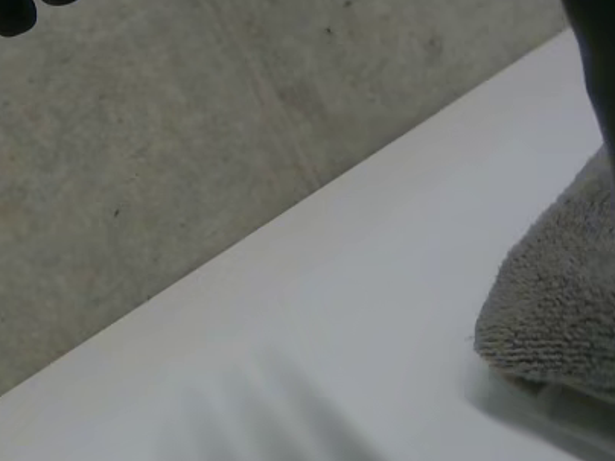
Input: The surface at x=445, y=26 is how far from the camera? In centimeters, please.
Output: Somewhere near 72.8 cm.
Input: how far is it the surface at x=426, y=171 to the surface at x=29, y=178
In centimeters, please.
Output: It comes to 39.2 cm.
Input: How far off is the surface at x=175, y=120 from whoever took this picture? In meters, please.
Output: I'd estimate 0.624 m.
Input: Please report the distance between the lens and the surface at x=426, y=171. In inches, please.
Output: Looks like 22.5 in.
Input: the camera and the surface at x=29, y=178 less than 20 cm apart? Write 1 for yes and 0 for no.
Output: 0
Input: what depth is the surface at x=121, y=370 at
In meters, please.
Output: Roughly 0.510 m.
